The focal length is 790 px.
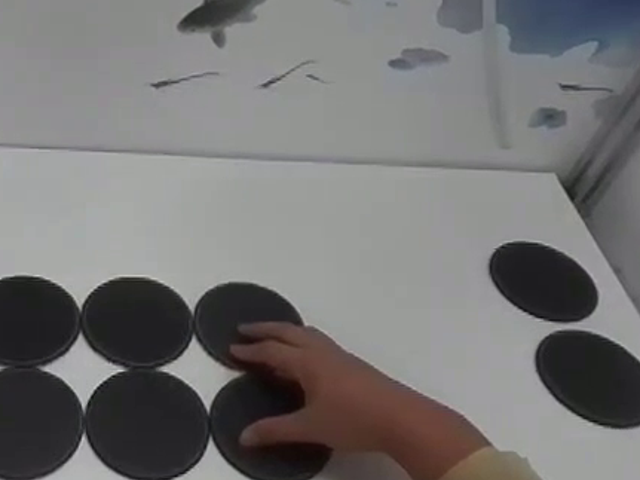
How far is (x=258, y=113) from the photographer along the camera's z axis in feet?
3.09

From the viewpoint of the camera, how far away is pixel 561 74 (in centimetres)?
100.8

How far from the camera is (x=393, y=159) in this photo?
40.74 inches

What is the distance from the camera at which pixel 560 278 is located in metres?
0.95

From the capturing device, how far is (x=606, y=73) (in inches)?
40.17

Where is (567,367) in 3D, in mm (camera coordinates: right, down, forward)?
(228, 125, 860)

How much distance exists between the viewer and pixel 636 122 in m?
1.04

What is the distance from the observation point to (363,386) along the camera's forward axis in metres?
0.66

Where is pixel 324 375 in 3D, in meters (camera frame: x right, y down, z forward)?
(0.001, 0.111, 0.671)

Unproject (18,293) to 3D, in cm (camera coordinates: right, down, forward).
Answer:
(-29.3, 5.2, 73.4)

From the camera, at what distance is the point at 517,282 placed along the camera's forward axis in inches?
36.58

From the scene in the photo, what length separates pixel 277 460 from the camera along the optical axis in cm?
69.2
